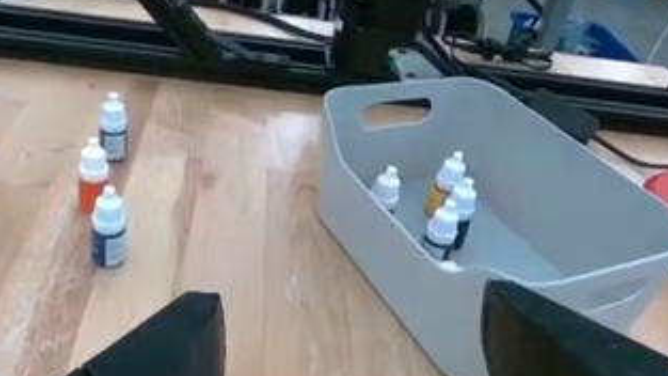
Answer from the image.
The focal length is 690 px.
Question: Please report the distance between the lens and the surface at (118, 321). In cm, please. Digits only.
Answer: 35.0

Question: I want to know how far the surface at (105, 248) is from the camera. In cm, please. Digits only.
Answer: 37.5

Question: Determine the distance from the surface at (220, 330) to the surface at (122, 293). In cm, please. Digits only.
Answer: 29.5

Question: What distance separates the surface at (90, 189) from the camera, in cm? Digits only.
Answer: 41.3

Question: What is the distance between the camera and the surface at (536, 351), in cm? Digits only.
Answer: 8.9

